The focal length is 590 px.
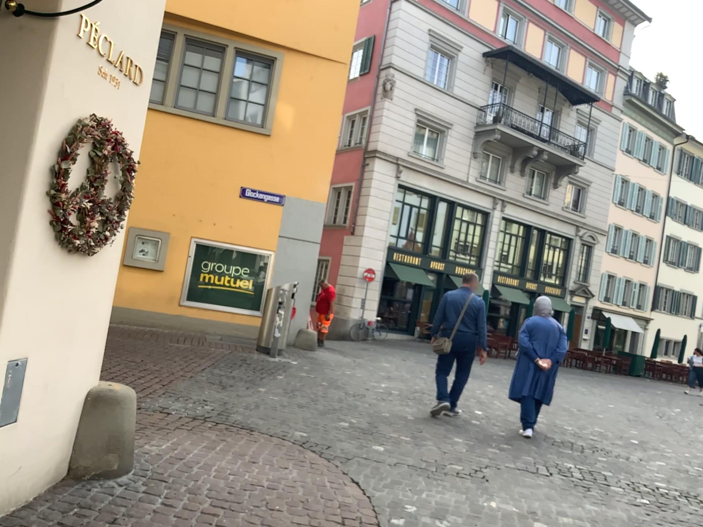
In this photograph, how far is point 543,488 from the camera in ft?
13.8

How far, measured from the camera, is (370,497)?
12.5ft

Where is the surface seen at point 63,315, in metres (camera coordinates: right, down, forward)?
(-1.36, 0.25, 2.84)

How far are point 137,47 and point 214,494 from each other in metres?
2.49

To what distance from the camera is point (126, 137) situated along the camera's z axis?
311 cm

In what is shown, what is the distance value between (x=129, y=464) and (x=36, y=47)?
2265 millimetres

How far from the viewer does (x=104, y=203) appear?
9.79ft

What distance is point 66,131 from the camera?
264 cm

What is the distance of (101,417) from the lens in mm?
3254

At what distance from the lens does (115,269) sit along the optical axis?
326cm

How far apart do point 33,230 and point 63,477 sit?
141 centimetres

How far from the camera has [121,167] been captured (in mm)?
3072

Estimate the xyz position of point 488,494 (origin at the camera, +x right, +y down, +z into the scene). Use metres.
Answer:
(0.98, 1.58, 4.05)

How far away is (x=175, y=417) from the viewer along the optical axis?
4.86 m

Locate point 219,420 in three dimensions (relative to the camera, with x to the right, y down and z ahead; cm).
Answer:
(-107, 132, 498)
